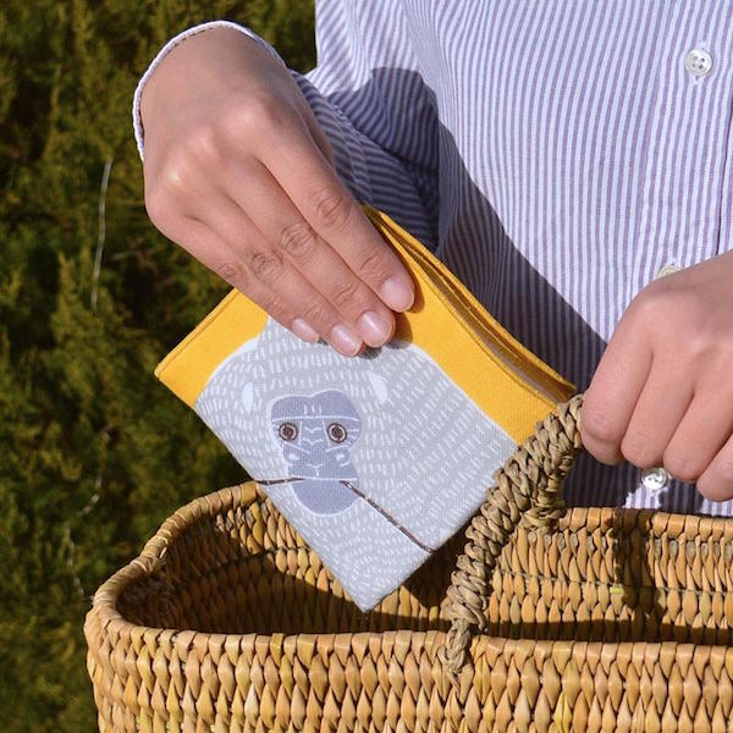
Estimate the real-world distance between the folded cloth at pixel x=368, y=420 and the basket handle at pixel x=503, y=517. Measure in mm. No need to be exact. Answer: Roughly 89mm.
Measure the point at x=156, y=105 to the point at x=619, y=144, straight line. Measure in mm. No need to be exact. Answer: approx 211mm
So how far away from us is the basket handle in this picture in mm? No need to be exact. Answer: The depth is 766mm.
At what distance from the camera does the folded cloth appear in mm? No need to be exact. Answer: About 820mm.
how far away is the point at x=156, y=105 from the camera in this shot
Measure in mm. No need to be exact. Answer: Looks like 804mm.
